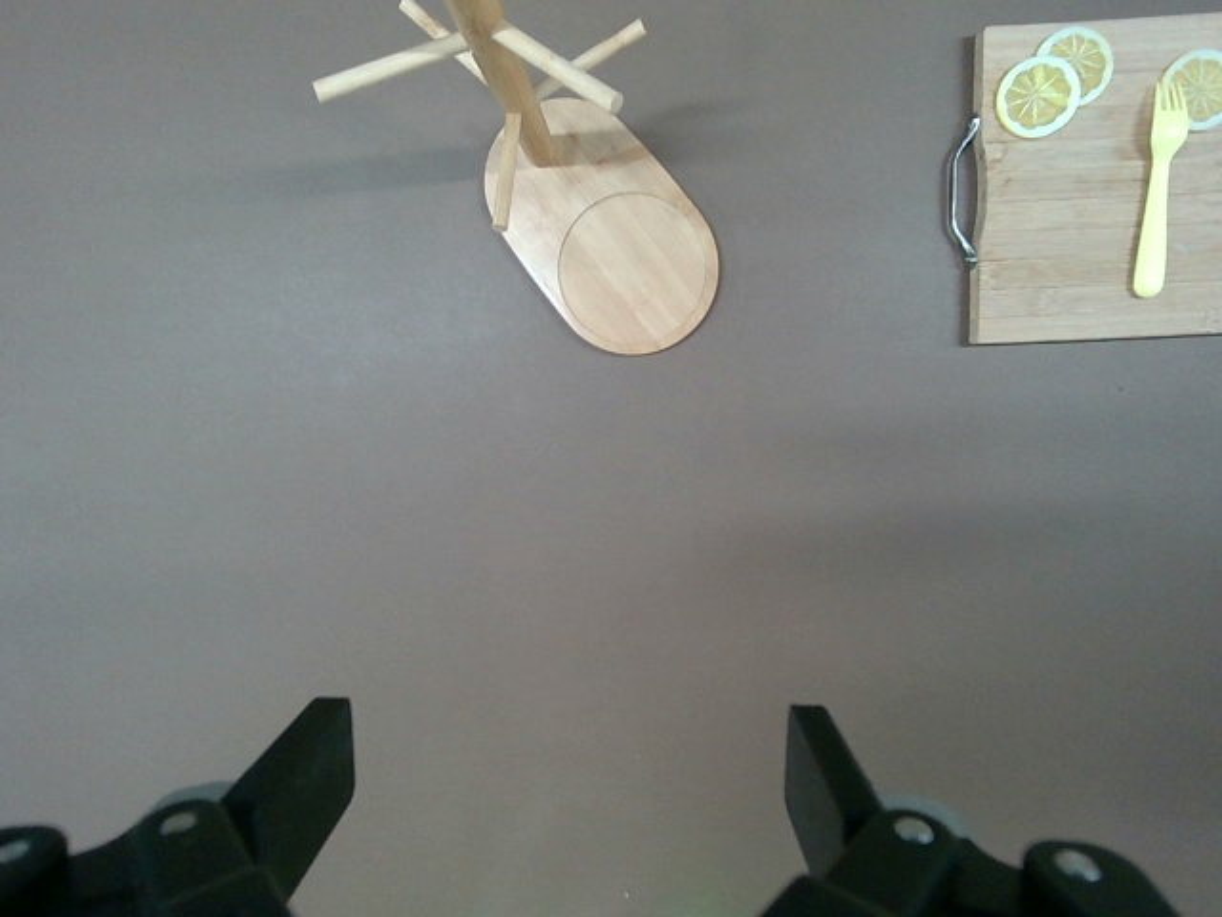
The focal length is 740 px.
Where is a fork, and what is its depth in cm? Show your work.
Pixel: (1169, 132)
Opposite edges: (1150, 296), (1175, 85)
Apparent span = sqrt((1175 - 1150)**2 + (296 - 85)**2) = 212 px
True span ~ 15.5 cm
Distance = focal length * true span / apparent span = 740 * 15.5 / 212 = 54.1 cm
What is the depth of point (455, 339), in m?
0.614
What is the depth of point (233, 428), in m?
0.628
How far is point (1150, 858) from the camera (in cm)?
66.8
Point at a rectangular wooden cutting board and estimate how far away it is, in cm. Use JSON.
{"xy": [1062, 195], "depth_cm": 57.2}
